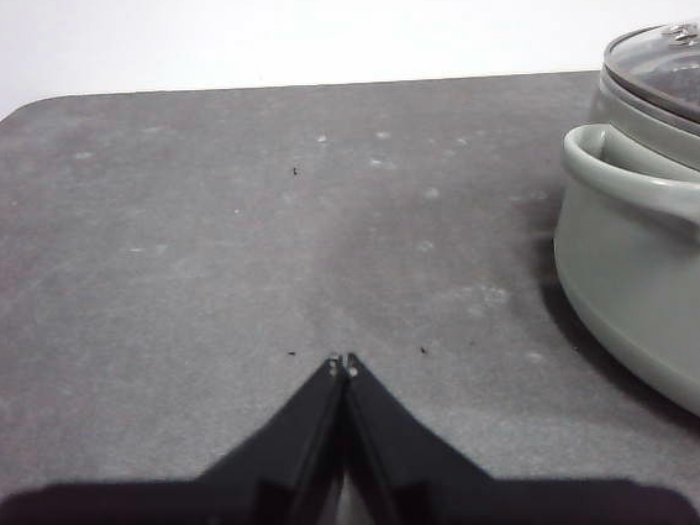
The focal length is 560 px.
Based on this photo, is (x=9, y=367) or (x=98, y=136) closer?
(x=9, y=367)

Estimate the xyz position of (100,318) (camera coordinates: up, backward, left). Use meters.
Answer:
(-0.034, -0.342, 0.152)

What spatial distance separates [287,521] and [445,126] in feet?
1.924

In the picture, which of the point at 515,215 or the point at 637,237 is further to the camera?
the point at 515,215

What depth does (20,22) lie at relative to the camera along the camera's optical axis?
2.248ft

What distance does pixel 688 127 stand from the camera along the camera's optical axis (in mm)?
216

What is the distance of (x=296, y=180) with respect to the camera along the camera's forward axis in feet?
1.661

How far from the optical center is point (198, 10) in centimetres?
70.1

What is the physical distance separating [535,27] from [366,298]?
1.863ft

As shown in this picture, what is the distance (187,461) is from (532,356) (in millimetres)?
185

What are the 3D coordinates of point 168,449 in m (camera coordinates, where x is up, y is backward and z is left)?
(-0.086, -0.260, 0.084)

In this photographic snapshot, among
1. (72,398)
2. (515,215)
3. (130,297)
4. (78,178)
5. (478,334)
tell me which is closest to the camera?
(72,398)

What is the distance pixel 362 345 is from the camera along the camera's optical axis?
0.317 m

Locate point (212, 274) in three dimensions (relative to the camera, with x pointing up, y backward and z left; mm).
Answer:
(-8, -380, 93)

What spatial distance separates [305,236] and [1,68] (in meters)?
0.551

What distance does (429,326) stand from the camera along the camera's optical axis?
0.329 metres

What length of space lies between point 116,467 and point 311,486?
20.2 centimetres

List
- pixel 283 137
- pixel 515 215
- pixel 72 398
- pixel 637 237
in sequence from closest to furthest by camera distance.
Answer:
pixel 637 237 → pixel 72 398 → pixel 515 215 → pixel 283 137

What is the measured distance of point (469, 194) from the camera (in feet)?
1.562

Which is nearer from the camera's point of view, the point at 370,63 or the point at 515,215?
the point at 515,215

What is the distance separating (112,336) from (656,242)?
0.934ft

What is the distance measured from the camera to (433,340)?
320 millimetres

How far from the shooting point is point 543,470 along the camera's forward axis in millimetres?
247
